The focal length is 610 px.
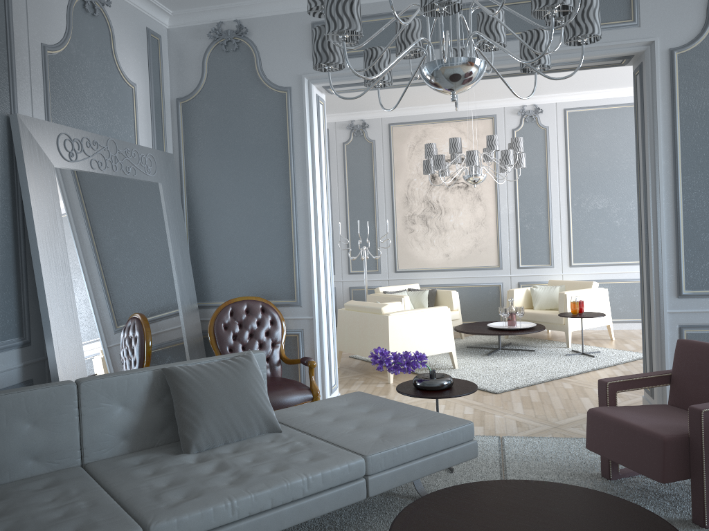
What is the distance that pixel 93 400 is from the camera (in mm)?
2314

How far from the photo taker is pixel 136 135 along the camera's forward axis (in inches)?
148

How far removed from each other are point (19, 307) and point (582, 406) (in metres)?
3.36

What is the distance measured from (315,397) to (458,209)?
4323 mm

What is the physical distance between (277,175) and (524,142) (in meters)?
4.12

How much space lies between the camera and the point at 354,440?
7.91 feet

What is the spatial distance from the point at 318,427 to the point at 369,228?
16.9 ft

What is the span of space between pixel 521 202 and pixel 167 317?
479 cm

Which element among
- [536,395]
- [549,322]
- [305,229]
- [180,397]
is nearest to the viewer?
[180,397]

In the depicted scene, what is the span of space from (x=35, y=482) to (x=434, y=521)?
1.36 metres

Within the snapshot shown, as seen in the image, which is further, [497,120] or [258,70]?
[497,120]

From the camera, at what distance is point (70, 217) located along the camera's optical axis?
9.86 ft

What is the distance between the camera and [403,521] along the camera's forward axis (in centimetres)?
198

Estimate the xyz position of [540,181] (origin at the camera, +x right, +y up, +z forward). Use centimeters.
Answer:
(218, 86, 720)

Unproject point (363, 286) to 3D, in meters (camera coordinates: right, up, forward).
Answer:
(0.12, -0.40, 7.69)

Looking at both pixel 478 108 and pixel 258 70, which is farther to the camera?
pixel 478 108

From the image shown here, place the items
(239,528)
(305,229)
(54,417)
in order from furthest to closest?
(305,229)
(54,417)
(239,528)

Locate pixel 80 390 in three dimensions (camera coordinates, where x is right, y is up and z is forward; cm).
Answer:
(-102, -51, 229)

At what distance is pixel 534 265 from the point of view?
23.7 feet

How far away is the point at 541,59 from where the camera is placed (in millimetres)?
2325

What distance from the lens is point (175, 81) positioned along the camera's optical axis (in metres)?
4.19

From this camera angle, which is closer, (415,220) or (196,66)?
(196,66)

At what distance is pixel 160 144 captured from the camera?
4050 mm
